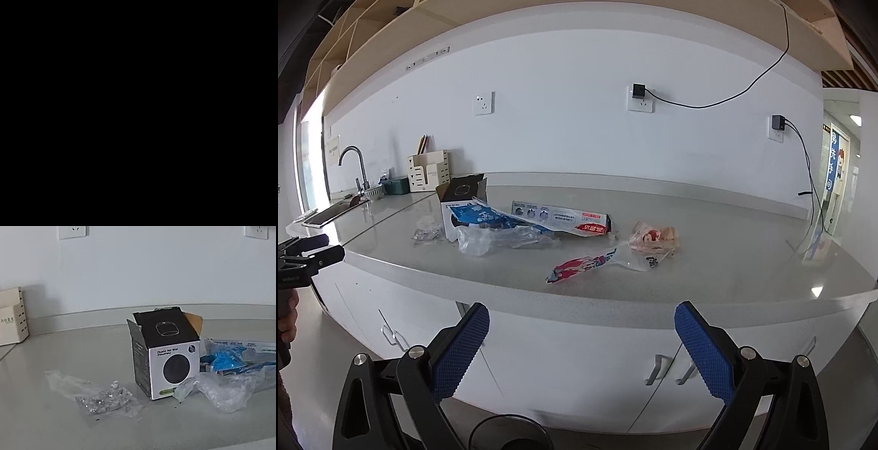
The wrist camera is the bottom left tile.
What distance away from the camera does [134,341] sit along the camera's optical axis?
39.8cm

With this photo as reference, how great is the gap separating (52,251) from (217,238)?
0.527 metres

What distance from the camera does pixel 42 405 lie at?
0.377 m

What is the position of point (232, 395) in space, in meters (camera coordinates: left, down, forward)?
(-0.124, 0.073, 0.309)

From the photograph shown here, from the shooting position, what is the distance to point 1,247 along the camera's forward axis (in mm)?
733

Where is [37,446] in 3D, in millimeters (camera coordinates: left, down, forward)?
(133, 132, 286)

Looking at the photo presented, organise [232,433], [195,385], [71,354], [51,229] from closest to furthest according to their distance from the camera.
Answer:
[232,433], [195,385], [71,354], [51,229]

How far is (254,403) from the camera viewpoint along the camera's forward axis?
13.31 inches

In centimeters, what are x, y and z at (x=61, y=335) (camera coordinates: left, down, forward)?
(24.0, -1.5, 77.5)

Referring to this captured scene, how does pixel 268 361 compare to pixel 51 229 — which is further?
pixel 51 229

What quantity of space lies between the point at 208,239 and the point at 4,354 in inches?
27.97

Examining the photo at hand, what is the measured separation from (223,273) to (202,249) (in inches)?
4.24

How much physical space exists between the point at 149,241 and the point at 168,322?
0.475 meters

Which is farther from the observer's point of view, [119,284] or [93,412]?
[119,284]

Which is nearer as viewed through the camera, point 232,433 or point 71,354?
point 232,433

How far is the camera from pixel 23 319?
763 mm

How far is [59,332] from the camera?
811 mm

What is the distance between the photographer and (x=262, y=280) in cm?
81.8

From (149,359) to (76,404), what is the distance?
0.135m

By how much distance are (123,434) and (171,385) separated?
0.110 m

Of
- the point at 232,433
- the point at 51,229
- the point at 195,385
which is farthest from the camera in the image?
the point at 51,229

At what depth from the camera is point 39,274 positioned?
77.4 cm

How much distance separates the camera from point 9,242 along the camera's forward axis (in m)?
0.730
